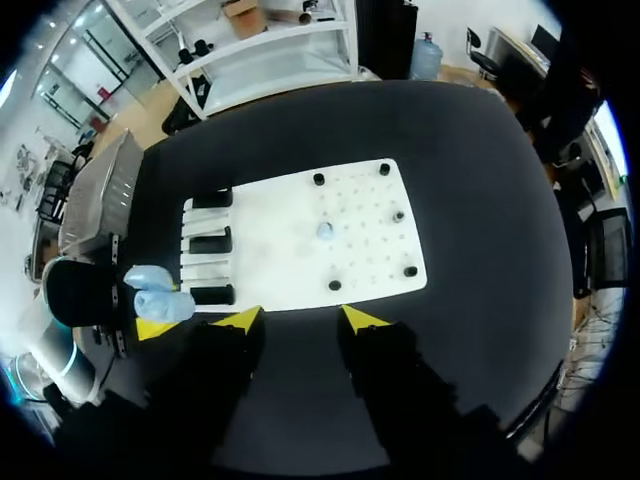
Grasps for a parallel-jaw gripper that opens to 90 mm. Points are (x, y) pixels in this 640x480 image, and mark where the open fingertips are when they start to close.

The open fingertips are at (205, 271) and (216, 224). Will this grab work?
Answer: Yes

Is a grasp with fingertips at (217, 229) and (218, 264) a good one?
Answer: Yes

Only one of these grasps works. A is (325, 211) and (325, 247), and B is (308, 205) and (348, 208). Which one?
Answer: A

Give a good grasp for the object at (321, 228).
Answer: [[324, 215], [325, 243]]

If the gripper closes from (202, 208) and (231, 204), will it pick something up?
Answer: No

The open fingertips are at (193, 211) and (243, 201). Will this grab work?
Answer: Yes

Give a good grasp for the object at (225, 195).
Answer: [[215, 216], [217, 189]]

